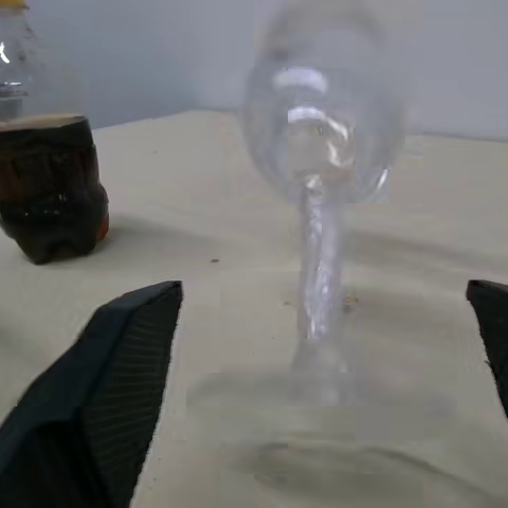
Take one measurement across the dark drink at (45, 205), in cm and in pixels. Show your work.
True size ≈ 8.0 cm
Edge pixels: (27, 119), (56, 256)
Apparent size = √((56 − 27)² + (256 − 119)²) = 140 px
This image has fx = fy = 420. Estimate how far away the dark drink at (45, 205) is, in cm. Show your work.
Distance from the camera = focal length × true size / apparent size = 420 × 8.0 / 140 = 24.0 cm
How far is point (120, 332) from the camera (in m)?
0.069
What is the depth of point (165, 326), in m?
0.089
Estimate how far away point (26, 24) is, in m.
0.232
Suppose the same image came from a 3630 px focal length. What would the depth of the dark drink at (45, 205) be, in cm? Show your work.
Distance from the camera = focal length × true size / apparent size = 3630 × 8.0 / 140 = 207.4 cm
